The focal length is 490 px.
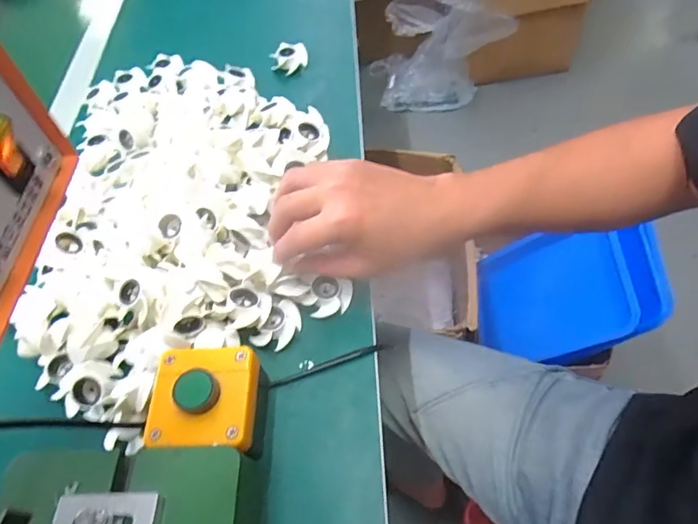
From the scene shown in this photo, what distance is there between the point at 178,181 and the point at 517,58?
133.6cm

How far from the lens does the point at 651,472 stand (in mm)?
395

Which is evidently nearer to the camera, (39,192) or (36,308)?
(39,192)

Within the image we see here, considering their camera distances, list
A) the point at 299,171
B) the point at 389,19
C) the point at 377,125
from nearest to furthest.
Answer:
the point at 299,171 < the point at 389,19 < the point at 377,125

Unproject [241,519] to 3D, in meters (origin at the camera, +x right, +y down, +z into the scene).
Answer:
(-0.072, 0.172, 0.328)

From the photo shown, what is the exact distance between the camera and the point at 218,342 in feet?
1.308

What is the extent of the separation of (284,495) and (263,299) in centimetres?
14.9

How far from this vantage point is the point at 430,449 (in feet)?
1.880

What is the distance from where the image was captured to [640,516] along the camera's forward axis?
376 millimetres

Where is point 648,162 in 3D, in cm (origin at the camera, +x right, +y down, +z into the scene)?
(21.9, -7.3, 35.9)

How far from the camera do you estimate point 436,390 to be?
56.4 cm

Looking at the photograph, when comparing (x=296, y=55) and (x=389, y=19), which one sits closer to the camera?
(x=296, y=55)

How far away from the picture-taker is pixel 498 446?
0.513 meters

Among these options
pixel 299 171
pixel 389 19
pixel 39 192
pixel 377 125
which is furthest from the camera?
pixel 377 125

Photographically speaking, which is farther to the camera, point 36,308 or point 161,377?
point 36,308

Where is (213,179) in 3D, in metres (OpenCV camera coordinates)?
(-0.128, -0.078, 0.462)

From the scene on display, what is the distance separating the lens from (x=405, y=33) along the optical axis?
53.60 inches

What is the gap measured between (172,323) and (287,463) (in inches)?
5.51

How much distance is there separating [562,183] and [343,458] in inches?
10.12

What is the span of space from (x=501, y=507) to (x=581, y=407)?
0.451 feet

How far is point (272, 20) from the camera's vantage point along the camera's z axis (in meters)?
0.905

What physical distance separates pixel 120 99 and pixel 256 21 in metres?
0.437

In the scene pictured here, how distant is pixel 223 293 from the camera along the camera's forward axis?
395 mm
